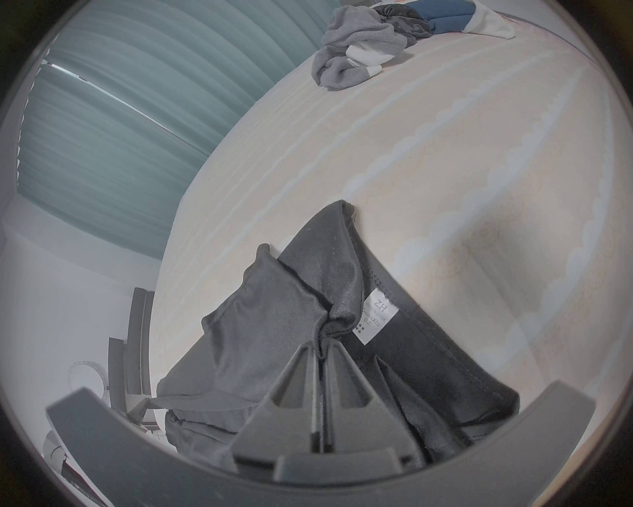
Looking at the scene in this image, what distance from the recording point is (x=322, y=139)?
198mm

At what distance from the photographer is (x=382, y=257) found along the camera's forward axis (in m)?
0.111

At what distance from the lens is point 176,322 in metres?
0.342

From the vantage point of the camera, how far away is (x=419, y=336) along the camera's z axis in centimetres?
8.1

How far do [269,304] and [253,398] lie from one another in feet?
0.289

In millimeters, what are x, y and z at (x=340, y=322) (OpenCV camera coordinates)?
(15, 43, 101)

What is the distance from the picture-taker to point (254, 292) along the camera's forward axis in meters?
0.158

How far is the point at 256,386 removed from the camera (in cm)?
11.9

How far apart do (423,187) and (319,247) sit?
8.9cm

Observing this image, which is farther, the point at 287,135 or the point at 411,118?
the point at 287,135

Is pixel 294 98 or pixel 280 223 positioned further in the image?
pixel 294 98

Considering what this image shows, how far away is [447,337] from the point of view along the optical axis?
73 millimetres

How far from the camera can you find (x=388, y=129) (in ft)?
0.462

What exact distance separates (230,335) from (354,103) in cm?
33.4

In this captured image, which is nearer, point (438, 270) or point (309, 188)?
point (438, 270)

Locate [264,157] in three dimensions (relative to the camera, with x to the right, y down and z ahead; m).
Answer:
(-0.096, -0.180, 0.288)

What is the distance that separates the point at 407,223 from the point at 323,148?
14.4 centimetres

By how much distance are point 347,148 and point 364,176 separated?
0.167ft

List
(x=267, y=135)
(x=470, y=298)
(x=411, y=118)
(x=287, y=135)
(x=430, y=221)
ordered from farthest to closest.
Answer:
(x=267, y=135)
(x=287, y=135)
(x=411, y=118)
(x=430, y=221)
(x=470, y=298)

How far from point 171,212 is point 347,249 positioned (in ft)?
7.007

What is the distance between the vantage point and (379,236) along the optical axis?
11.7cm

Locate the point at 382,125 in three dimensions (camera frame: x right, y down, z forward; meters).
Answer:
(0.070, -0.135, 0.147)

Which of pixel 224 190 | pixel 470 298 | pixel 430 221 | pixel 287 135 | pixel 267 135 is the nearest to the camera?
pixel 470 298
